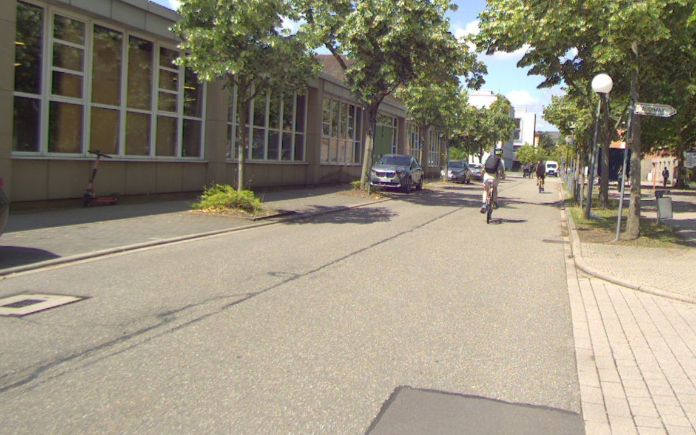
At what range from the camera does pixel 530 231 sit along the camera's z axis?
485 inches

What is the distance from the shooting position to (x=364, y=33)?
18091mm

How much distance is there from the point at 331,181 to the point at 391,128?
50.8 ft

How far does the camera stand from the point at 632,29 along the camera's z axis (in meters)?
9.41

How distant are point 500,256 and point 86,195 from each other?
996cm

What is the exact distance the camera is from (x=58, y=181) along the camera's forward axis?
1363 centimetres

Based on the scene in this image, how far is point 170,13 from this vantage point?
1262 cm

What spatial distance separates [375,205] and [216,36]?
6.24 metres

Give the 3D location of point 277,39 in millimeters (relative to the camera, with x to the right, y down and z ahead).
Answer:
(-1411, -3444, 11949)

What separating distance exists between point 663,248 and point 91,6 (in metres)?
13.1

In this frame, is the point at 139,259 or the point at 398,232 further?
the point at 398,232

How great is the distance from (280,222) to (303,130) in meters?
14.4

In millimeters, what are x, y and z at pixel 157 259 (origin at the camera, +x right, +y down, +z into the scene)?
(-2312, 480, 7623)

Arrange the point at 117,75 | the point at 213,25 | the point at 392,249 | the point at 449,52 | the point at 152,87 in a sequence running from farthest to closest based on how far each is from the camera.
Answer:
the point at 449,52, the point at 152,87, the point at 117,75, the point at 213,25, the point at 392,249

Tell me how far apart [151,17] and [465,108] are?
2818 cm

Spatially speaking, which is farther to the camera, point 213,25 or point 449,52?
point 449,52

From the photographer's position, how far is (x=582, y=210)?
15810 mm

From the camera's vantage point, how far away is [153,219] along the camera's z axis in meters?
11.1

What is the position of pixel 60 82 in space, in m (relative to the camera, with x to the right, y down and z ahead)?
(-6.35, -2.91, 13.74)

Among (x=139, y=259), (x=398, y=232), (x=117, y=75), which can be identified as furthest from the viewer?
(x=117, y=75)

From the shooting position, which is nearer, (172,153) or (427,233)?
(427,233)

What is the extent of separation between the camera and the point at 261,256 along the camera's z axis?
7.97 meters

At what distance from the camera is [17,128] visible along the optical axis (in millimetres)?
13981
